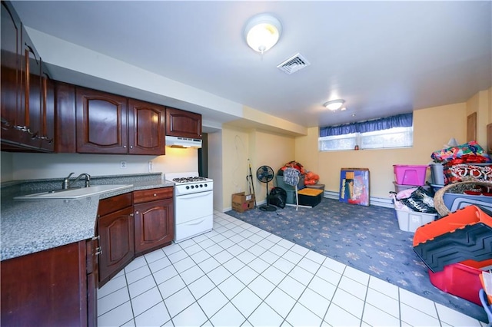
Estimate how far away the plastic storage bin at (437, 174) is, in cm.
257.4
